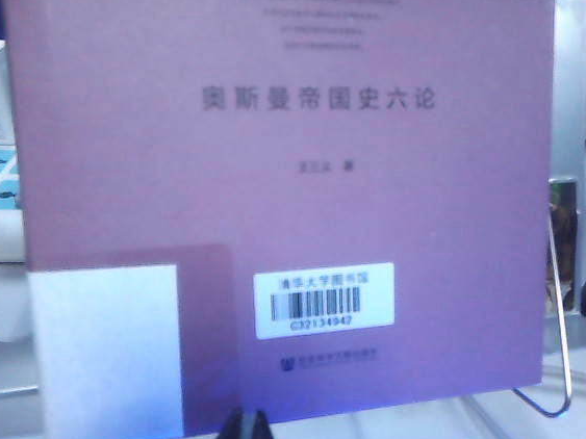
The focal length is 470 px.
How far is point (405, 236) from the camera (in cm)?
13.7
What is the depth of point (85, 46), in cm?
11.0
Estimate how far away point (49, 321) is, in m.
0.12
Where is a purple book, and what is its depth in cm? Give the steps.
Pixel: (286, 185)
Edge pixels: (24, 215), (546, 215)
Apparent size = 546 − 24 = 522 px
Actual size ≈ 14.7 cm
Distance from the camera = focal length × actual size ÷ apparent size = 470 × 14.7 ÷ 522 = 13.2 cm
